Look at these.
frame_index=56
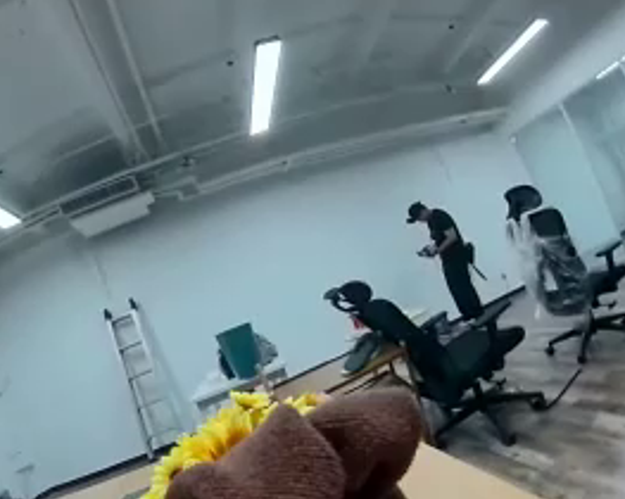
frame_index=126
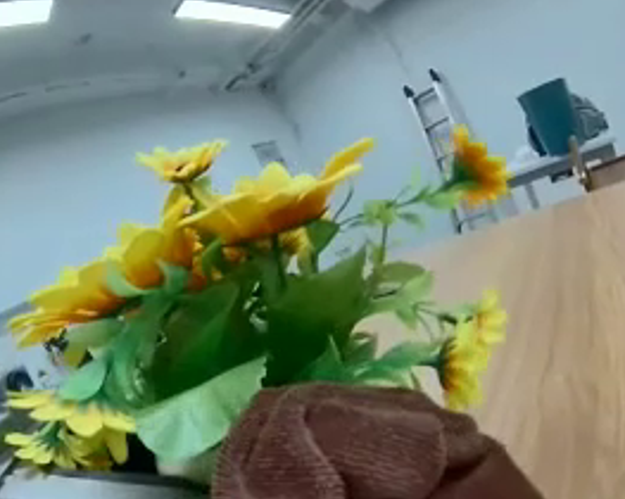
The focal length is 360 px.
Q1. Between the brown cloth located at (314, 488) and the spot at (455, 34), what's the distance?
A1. ~4.09 m

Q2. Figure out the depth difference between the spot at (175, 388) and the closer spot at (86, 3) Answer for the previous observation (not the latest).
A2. ~1.56 m

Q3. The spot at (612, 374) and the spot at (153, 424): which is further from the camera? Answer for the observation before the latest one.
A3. the spot at (153, 424)

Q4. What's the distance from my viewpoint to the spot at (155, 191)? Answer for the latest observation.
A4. ~3.30 m

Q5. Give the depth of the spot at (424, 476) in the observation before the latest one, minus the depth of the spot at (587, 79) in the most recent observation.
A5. -2.30 m

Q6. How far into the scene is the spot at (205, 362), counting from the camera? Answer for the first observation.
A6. ~3.73 m

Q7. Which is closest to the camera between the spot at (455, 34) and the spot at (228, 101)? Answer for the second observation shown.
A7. the spot at (455, 34)

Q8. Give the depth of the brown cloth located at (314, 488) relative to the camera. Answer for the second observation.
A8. ~0.07 m

